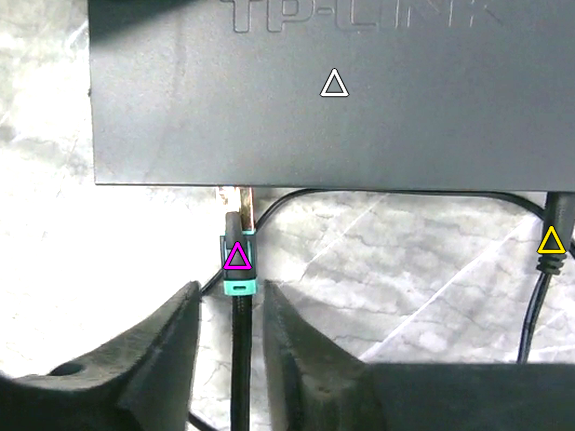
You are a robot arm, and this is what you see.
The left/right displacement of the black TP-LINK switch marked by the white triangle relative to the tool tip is 3 centimeters right.
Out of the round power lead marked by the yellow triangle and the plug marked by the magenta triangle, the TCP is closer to the plug.
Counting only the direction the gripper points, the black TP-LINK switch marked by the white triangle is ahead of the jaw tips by 3 centimeters.
